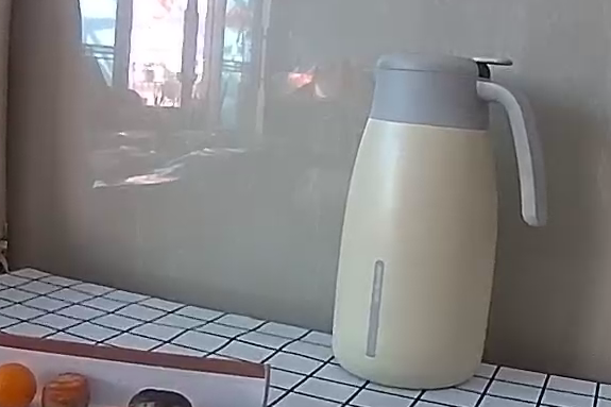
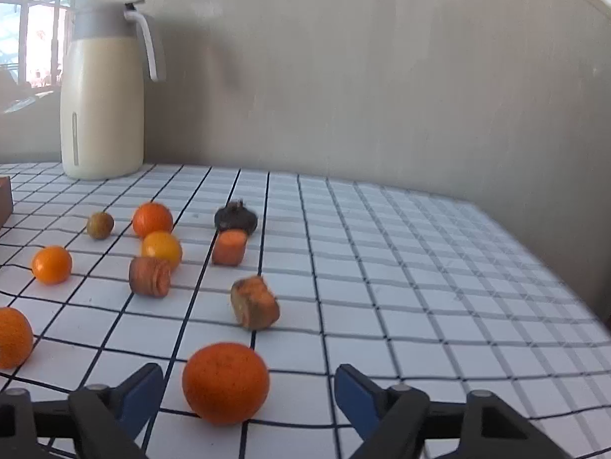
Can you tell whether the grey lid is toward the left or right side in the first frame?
Right
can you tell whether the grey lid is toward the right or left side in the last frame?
Left
